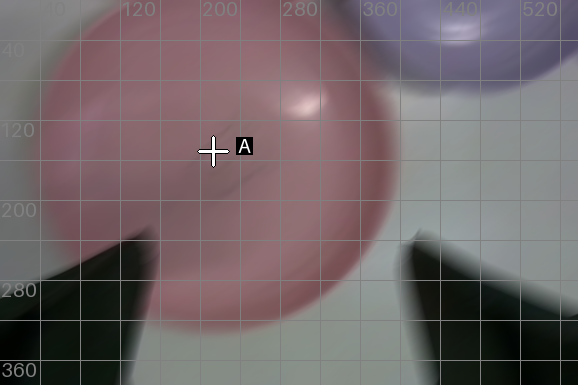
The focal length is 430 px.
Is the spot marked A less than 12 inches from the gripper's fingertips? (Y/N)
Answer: Y.
